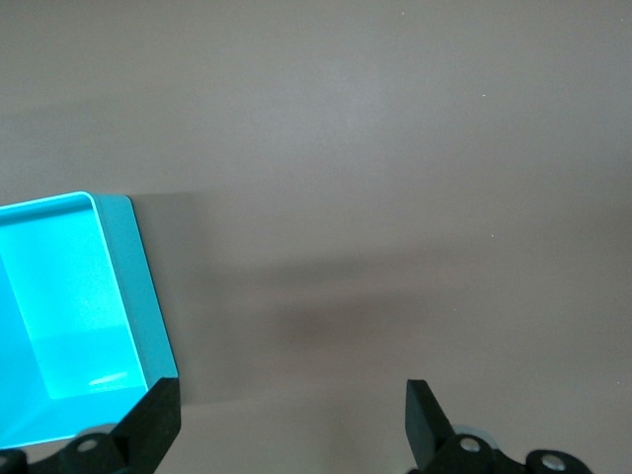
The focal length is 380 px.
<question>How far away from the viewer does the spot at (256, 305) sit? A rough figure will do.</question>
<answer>Relative to the camera, the spot at (256, 305) sits at a depth of 0.53 metres.</answer>
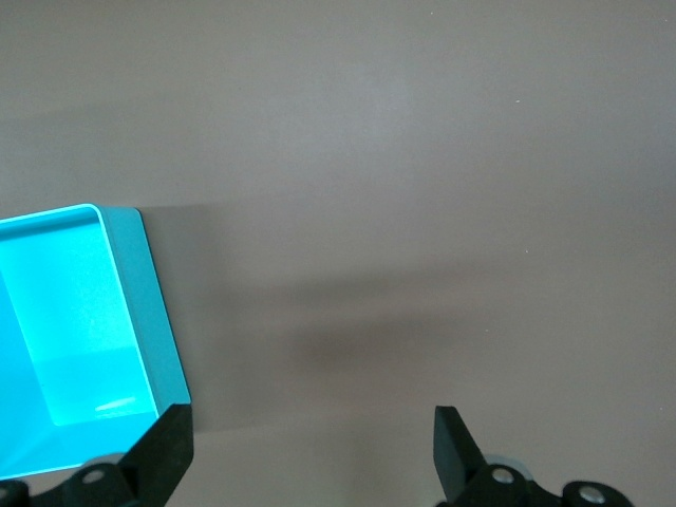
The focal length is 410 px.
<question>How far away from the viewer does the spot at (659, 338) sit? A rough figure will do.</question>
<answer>Relative to the camera, the spot at (659, 338) sits at a depth of 0.52 metres.</answer>
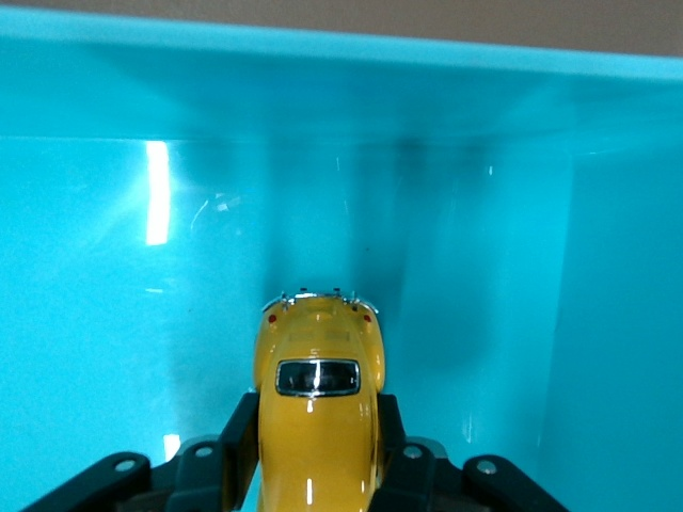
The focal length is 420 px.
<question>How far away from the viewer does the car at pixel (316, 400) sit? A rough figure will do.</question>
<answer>Relative to the camera, the car at pixel (316, 400) sits at a depth of 0.13 metres.</answer>
